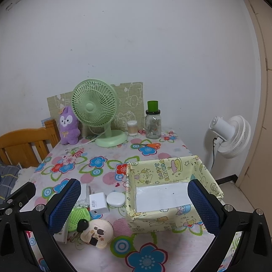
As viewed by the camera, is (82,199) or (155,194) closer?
(82,199)

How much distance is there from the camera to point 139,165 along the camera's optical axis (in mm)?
320

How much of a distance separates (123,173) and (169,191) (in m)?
0.173

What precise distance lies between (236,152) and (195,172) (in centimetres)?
47.5

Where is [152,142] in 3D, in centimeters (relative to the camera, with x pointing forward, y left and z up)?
(61.8, -8.0, -3.2)

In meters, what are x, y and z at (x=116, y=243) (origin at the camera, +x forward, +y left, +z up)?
(0.207, 0.043, -0.233)

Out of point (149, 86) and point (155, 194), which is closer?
point (155, 194)

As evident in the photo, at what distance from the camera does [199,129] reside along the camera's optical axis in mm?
815

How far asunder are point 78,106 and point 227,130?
2.609ft

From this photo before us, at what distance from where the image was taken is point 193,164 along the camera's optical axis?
0.329 meters

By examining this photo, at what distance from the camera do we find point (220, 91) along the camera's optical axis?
70.9cm

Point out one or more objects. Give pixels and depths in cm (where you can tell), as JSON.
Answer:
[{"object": "round mirror", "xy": [98, 232]}, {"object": "green perforated disc", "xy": [78, 216], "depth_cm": 26.2}, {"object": "round white puck", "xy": [115, 199], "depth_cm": 30.8}, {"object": "white fan", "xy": [229, 136], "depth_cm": 62.4}, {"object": "yellow patterned box", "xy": [168, 221], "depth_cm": 19.7}]

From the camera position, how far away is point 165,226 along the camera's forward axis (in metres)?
0.209

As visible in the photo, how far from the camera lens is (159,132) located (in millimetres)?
647

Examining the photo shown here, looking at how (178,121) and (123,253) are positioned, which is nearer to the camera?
(123,253)

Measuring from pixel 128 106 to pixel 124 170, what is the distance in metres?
0.404

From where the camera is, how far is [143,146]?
23.27 inches

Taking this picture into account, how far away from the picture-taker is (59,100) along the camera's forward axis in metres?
0.662
